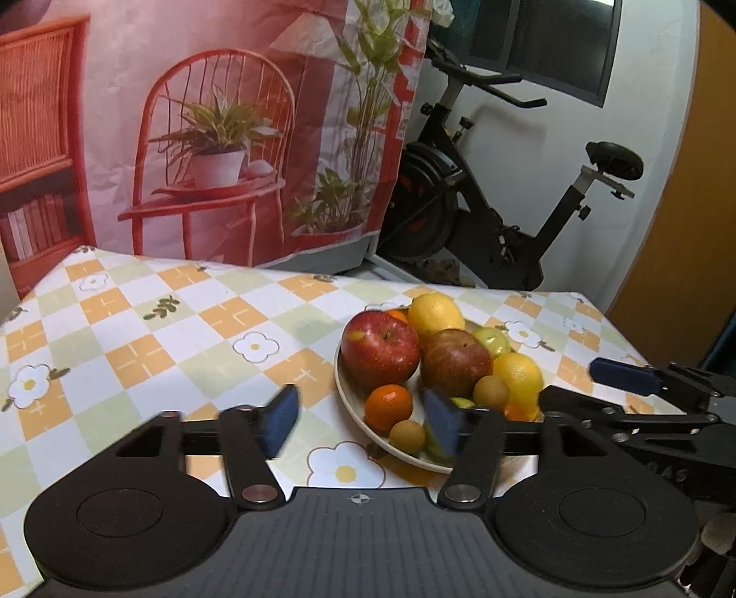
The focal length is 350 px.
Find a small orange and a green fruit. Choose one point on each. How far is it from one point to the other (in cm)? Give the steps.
Small orange: at (389, 405), depth ≈ 24.4 cm
Green fruit: at (497, 343), depth ≈ 31.4 cm
Offset in the image plane ≈ 11.6 cm
Depth offset = 31.4 - 24.4 = 7.0 cm
Straight-line distance = √(offset in the image plane² + depth offset²) = √(11.6² + 7.0²) = 13.5 cm
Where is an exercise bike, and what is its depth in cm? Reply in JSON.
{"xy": [425, 219], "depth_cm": 131.0}
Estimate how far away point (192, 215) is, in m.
0.722
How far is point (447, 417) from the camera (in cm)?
10.5
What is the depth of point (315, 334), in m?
0.347
